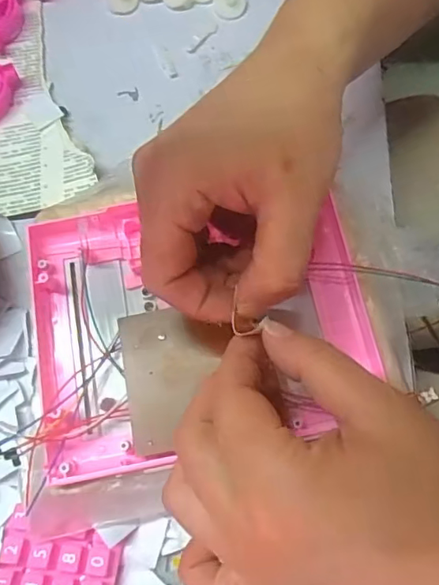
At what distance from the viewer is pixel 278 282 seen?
0.196m

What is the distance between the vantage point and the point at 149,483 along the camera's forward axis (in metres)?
0.248

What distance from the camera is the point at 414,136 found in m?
0.420

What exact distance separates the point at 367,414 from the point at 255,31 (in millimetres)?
291

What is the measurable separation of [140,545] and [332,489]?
0.152 m

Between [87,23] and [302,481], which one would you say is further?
[87,23]

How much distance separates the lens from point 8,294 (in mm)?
310

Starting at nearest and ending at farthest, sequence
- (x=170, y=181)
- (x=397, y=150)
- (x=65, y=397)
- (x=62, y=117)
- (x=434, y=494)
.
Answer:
(x=434, y=494) < (x=170, y=181) < (x=65, y=397) < (x=62, y=117) < (x=397, y=150)

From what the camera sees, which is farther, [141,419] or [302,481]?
[141,419]

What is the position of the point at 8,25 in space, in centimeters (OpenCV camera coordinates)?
(-14.9, -18.8, 35.8)

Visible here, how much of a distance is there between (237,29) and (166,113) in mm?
83

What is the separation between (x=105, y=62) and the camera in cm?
35.5

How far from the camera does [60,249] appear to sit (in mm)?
281

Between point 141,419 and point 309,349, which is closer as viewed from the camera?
point 309,349

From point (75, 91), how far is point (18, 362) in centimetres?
18.3

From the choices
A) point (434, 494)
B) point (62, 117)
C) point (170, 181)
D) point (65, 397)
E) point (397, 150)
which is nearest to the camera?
point (434, 494)

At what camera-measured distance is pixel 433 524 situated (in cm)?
15.6

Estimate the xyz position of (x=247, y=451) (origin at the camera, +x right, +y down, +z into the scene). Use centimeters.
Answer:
(0.9, 5.0, 16.9)

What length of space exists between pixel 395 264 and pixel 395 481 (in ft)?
0.451

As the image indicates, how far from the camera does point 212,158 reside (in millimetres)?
185

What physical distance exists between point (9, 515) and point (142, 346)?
11.2 centimetres

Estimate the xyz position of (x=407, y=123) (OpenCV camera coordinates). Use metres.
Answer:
(0.156, -0.141, 0.430)

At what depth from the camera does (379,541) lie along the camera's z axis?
0.510ft
